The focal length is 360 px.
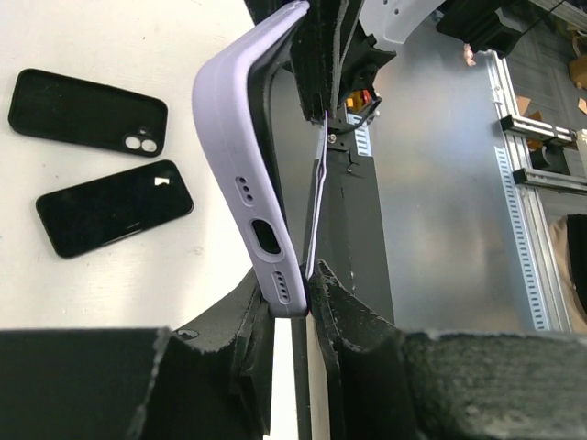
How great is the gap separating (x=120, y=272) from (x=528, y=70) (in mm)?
2537

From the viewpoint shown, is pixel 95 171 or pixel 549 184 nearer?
pixel 95 171

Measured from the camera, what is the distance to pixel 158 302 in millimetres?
389

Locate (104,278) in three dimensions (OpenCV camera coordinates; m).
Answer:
(-0.199, 0.057, 0.373)

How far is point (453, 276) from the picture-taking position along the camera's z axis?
0.59 m

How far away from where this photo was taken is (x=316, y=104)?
6.88 inches

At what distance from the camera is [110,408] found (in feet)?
0.10

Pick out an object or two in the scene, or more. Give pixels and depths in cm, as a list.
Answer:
- black case (87, 113): 39.6 cm
- black phone (115, 207): 38.8 cm

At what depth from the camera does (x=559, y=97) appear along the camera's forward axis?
2.20 meters

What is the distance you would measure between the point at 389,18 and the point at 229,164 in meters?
0.42

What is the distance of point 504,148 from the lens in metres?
0.75

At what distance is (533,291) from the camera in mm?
670

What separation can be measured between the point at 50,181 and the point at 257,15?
0.33 m

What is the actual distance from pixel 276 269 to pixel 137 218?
345 millimetres

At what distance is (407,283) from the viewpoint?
1.797 feet

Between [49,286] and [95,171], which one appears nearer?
[49,286]

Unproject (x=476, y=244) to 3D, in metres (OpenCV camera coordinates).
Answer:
(0.325, 0.037, 0.636)

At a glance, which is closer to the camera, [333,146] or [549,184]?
[333,146]
